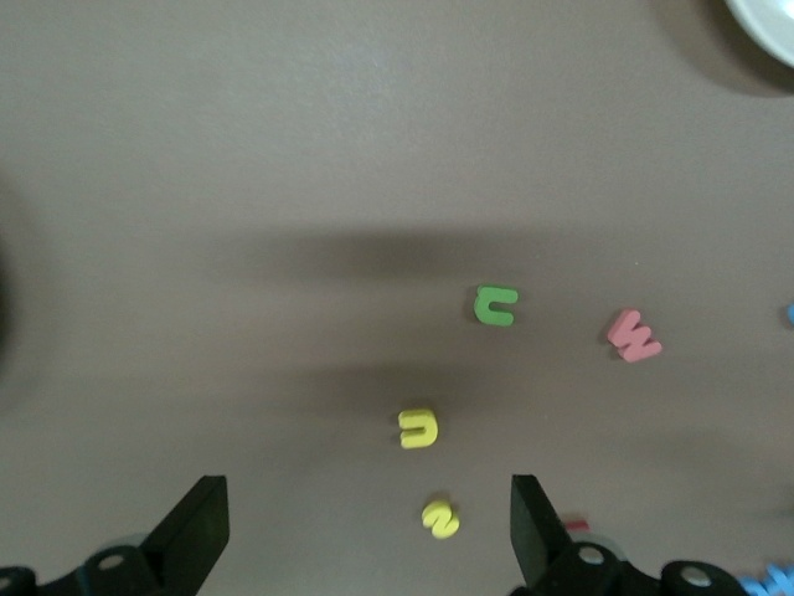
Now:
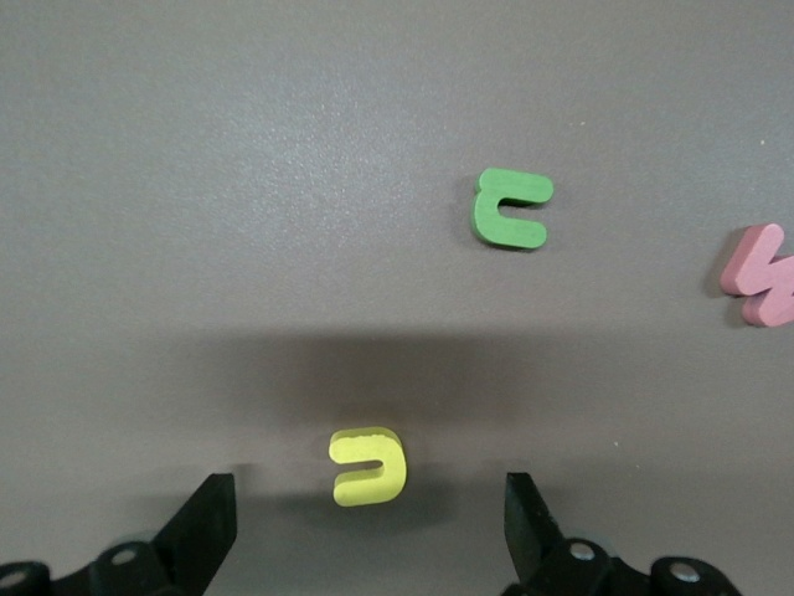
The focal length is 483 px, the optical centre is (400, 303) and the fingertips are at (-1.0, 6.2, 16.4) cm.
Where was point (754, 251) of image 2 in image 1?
[624, 324]
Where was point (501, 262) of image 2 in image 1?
[490, 333]
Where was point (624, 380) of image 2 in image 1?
[552, 386]
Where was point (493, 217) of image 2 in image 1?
[485, 311]
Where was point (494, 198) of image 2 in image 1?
[486, 301]
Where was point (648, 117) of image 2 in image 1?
[573, 253]
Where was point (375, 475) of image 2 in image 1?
[421, 433]
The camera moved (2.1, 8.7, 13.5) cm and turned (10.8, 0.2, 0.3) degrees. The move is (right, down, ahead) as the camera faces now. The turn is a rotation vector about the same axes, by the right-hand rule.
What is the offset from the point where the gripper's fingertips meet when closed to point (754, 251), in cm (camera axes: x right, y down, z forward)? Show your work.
Same point in image 1: (624, 324)
Lens distortion: small
Without the rotation = (624, 324) rotated by (-10.8, -0.2, -0.3) degrees = (628, 416)
Disparity in y = 416 - 251 = 165 px
Pixels from centre = 416 - 303 = 113 px
Depth = (focal length · move down - pixels from centre · move ahead) / disparity = (483 · 8.7 - 113 · 13.5) / 165 = (4202.1 - 1525.5) / 165 = 2676.6 / 165 = 16.2 cm
Right of the camera = (x - centre x) · depth / focal length = (754 - 400) · 16.2 / 483 = 11.9 cm
Down from the camera = (y - centre y) · depth / focal length = (251 - 303) · 16.2 / 483 = -1.7 cm
From the fingertips = (right, down, depth) - fingertips = (11.9, -1.7, 16.2) - (-1.0, 6.2, 16.4) = (12.9, -7.9, -0.2) cm
If I closed now, would that point be between the fingertips? no
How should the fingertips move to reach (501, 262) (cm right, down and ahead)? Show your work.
Same point in image 1: (490, 333)
Lens distortion: small
Without the rotation = (490, 333) rotated by (-10.8, -0.2, -0.3) degrees = (491, 426)
Disparity in y = 426 - 262 = 164 px
Pixels from centre = 426 - 303 = 123 px
Depth = (focal length · move down - pixels from centre · move ahead) / disparity = (483 · 8.7 - 123 · 13.5) / 164 = (4202.1 - 1660.5) / 164 = 2541.6 / 164 = 15.5 cm
Right of the camera = (x - centre x) · depth / focal length = (501 - 400) · 15.5 / 483 = 3.2 cm
Down from the camera = (y - centre y) · depth / focal length = (262 - 303) · 15.5 / 483 = -1.3 cm
From the fingertips = (right, down, depth) - fingertips = (3.2, -1.3, 15.5) - (-1.0, 6.2, 16.4) = (4.2, -7.5, -0.9) cm
If I closed now, would that point be between the fingertips? no
